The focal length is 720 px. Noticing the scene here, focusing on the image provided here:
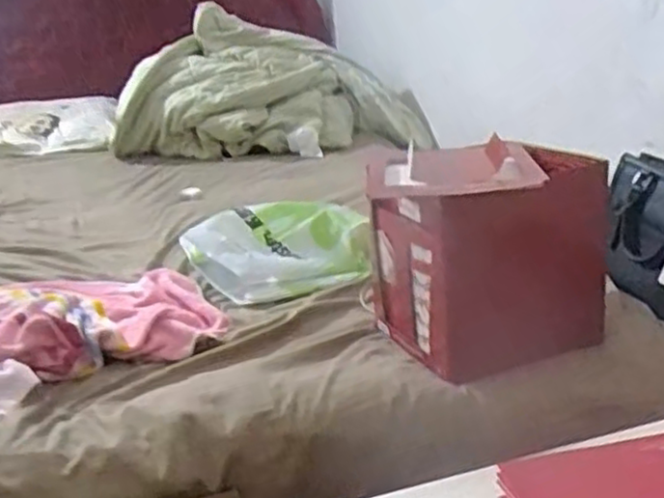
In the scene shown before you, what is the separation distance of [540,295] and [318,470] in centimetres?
36.5

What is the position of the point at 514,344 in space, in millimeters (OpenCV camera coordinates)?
(235, 123, 956)

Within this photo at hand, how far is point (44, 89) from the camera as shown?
2531 millimetres

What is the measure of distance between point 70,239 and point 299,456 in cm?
89.1

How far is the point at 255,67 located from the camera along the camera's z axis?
2.00m

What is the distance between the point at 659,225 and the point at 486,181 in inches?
15.71

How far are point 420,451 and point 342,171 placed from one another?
929 mm

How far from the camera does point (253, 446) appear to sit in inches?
31.26

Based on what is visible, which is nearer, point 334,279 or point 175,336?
point 175,336

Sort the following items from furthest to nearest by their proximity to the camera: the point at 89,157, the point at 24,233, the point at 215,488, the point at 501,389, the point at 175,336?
1. the point at 89,157
2. the point at 24,233
3. the point at 175,336
4. the point at 501,389
5. the point at 215,488

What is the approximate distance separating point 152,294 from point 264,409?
40.3 centimetres

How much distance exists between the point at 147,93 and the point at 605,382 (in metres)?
1.54

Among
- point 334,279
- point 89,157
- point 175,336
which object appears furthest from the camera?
point 89,157

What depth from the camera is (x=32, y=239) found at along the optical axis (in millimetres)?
1481

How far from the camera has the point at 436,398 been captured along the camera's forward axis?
85.1cm

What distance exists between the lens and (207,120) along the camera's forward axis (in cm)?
191.2

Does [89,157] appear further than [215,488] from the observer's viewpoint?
Yes

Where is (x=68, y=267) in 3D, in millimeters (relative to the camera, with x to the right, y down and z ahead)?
(-479, 34, 1283)

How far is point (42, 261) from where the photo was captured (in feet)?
4.32

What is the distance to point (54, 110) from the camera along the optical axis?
2143mm

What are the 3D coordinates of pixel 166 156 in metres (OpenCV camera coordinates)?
(-0.460, -0.257, 1.985)

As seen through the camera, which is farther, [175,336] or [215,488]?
[175,336]

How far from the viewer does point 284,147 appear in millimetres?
1921
